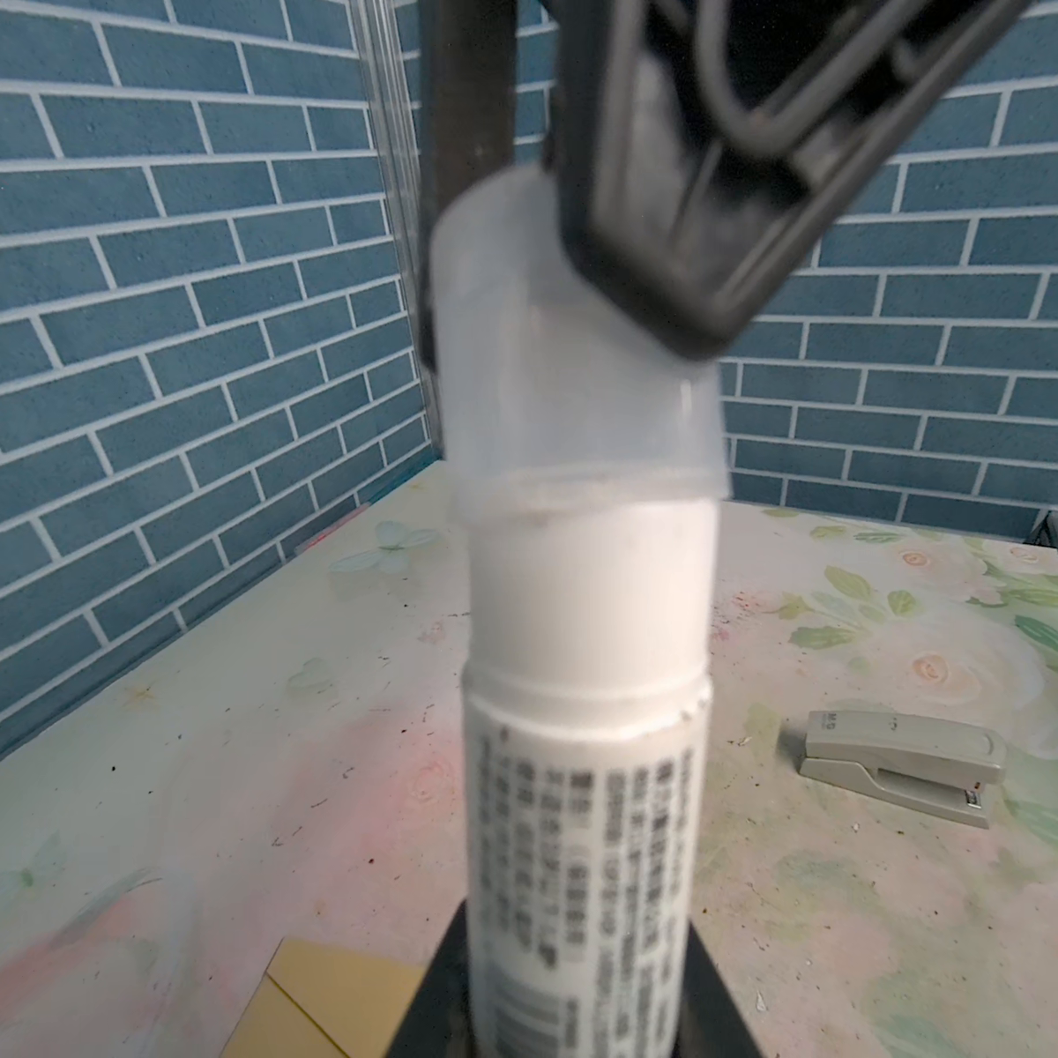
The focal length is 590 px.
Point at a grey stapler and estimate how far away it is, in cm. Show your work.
Location: (919, 762)
Edge pixels: (892, 802), (913, 716)
Size in pixels = √((913 - 892)² + (802 - 716)²) = 89 px
Physical size ≈ 4.9 cm
Depth = focal length × physical size / size in pixels = 590 × 4.9 / 89 = 32.5 cm
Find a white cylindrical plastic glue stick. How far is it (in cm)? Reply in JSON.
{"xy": [584, 420], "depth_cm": 4.5}
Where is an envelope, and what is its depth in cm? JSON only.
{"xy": [331, 997], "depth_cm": 29.1}
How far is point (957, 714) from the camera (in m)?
0.405
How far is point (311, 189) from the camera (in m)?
0.612
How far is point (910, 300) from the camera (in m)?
0.557
